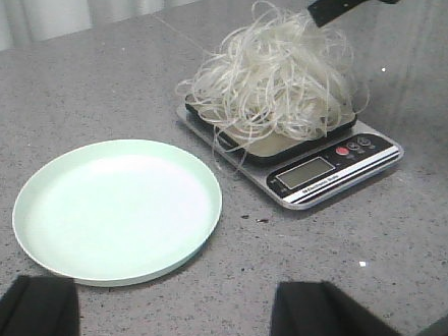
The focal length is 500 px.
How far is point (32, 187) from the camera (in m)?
0.460
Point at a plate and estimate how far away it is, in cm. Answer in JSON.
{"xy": [115, 213], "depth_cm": 44.9}
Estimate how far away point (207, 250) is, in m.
0.418
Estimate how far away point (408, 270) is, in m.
0.396
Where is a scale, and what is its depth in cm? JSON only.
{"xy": [298, 173], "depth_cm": 45.8}
